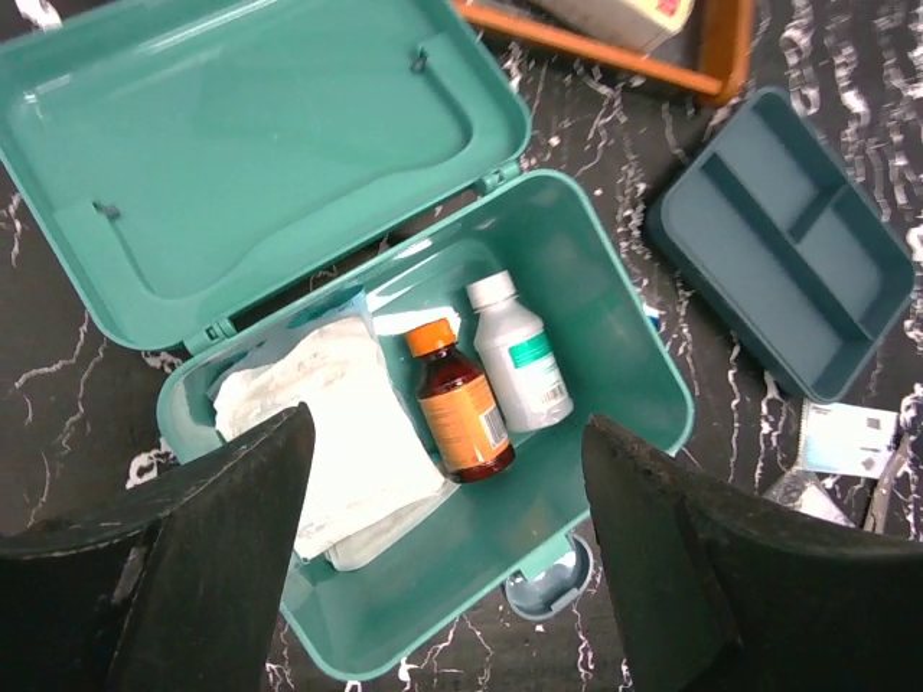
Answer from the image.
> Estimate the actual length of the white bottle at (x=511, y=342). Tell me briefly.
Probably 9.8 cm.
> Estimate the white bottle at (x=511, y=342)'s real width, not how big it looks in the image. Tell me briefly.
Looks like 4.1 cm.
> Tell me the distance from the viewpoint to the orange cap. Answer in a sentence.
Its depth is about 33.8 cm.
